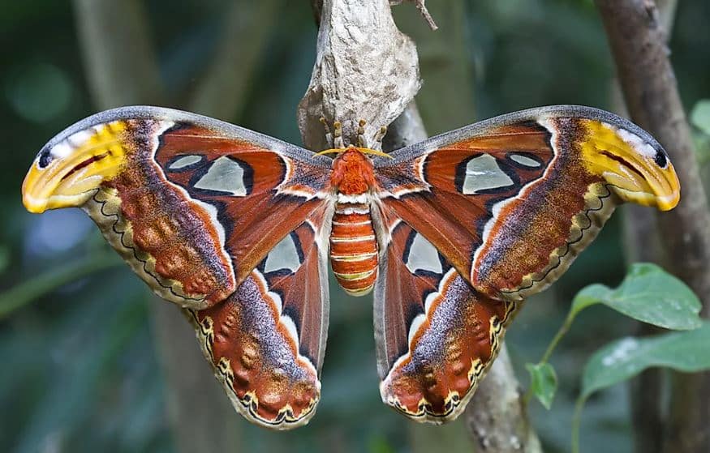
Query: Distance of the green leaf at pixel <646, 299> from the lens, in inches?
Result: Somewhere near 18.4 in.
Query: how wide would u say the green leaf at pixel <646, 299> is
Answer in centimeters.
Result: My estimate is 2.1 cm.
